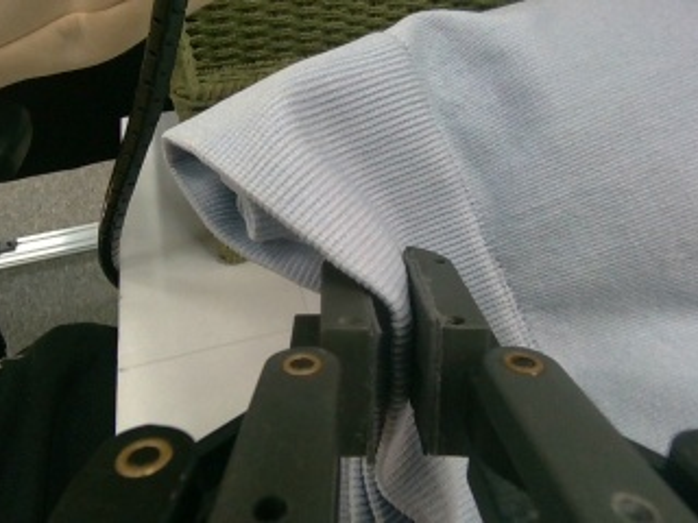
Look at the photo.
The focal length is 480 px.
point (574, 103) depth from viewpoint = 0.14 metres
camera range to point (149, 168) = 0.36 metres
3D distance between point (498, 384) and point (238, 299) = 0.23 metres
distance camera to point (151, 375) = 0.25 metres
distance from point (574, 103) to point (151, 375) = 0.23 metres
